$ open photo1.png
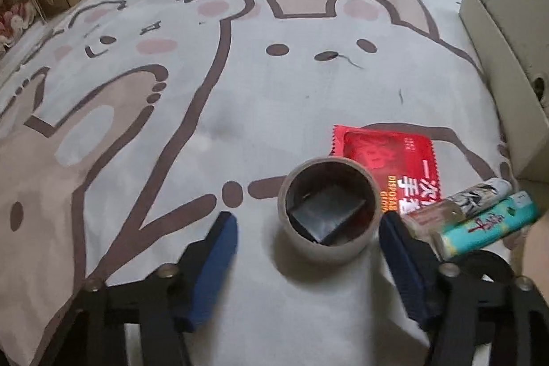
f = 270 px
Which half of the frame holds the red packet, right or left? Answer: right
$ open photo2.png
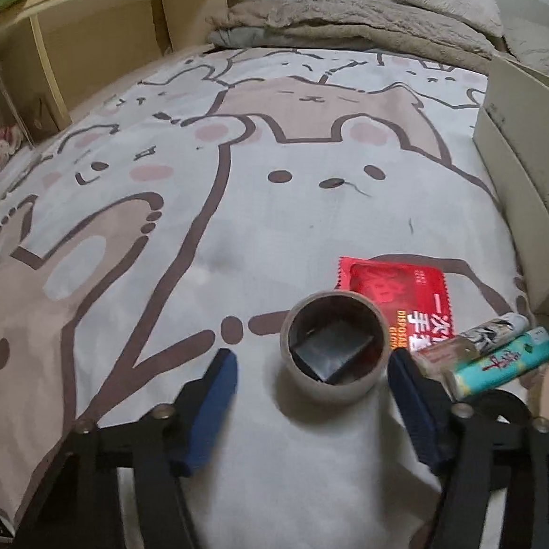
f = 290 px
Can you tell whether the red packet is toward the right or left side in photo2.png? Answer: right
